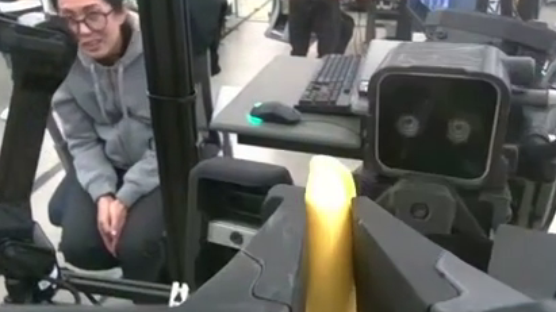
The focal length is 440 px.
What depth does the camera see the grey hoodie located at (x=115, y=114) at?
Roughly 126.4 cm.

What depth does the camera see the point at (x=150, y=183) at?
Roughly 126.7 cm.

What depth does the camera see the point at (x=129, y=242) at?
Roughly 119.7 cm.

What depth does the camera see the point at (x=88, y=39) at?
Roughly 106.3 cm.

